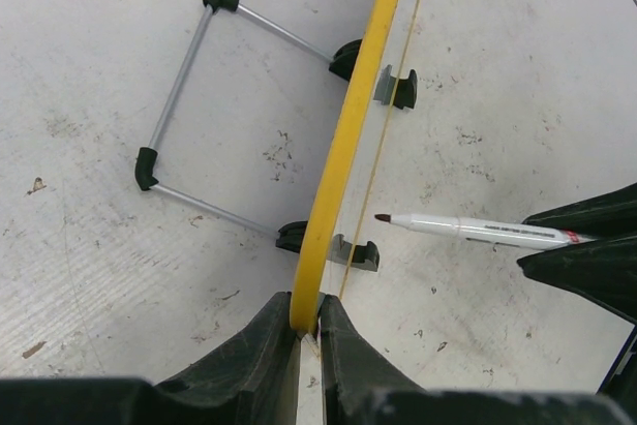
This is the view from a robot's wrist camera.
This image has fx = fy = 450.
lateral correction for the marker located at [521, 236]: right
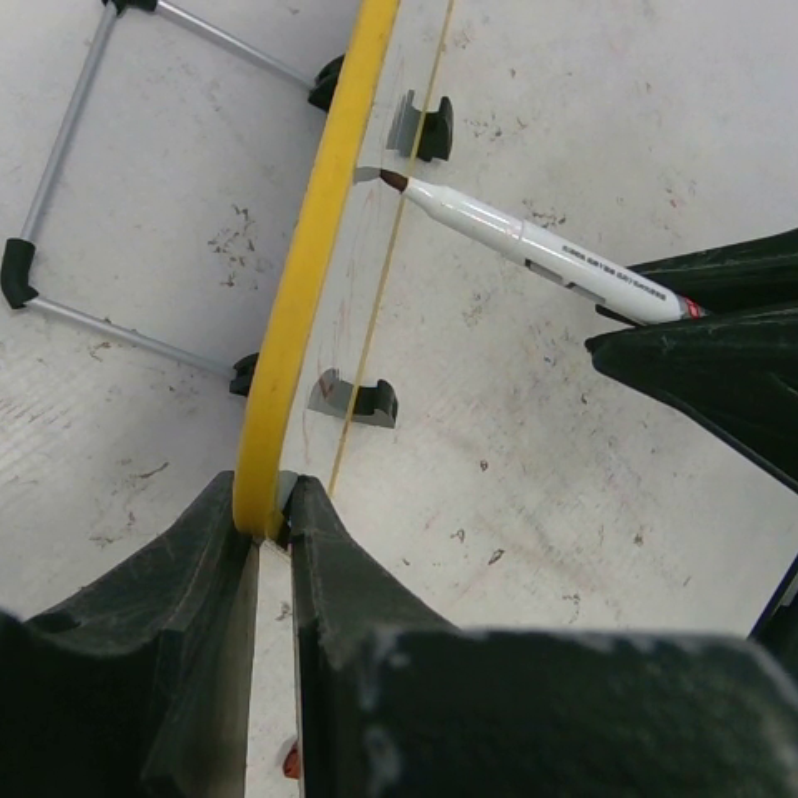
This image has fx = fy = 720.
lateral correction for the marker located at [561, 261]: right
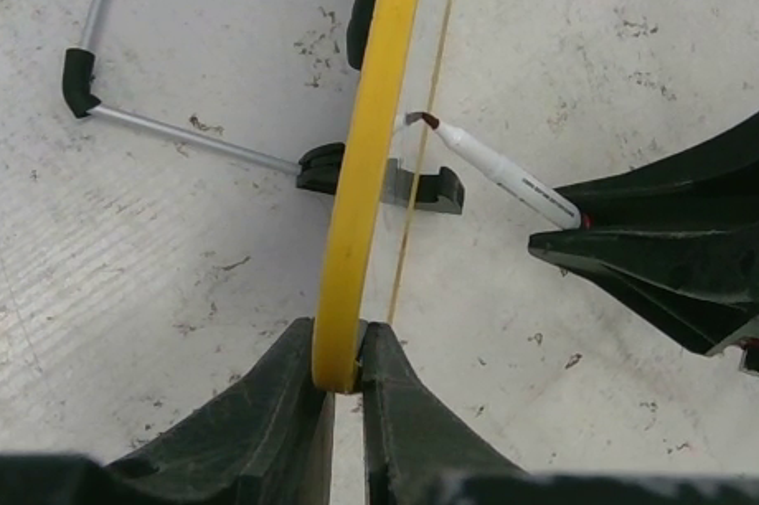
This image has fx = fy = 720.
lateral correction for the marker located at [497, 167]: right
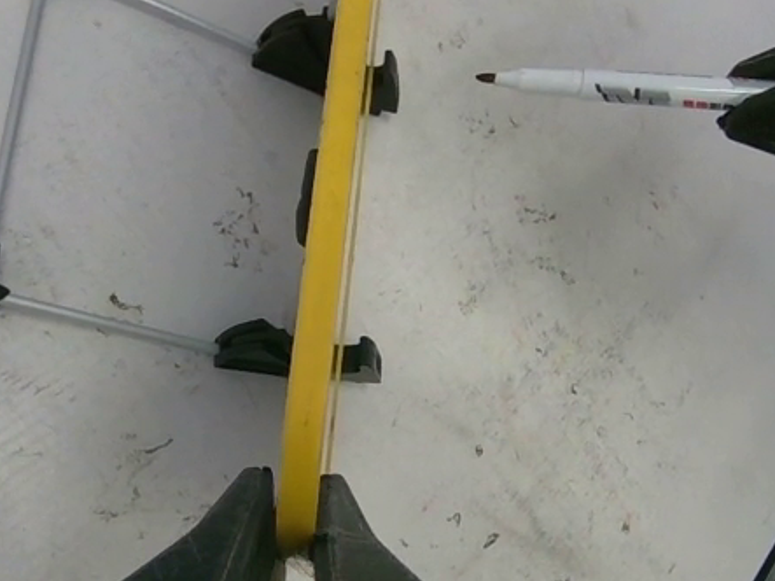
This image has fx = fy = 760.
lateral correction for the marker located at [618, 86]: right
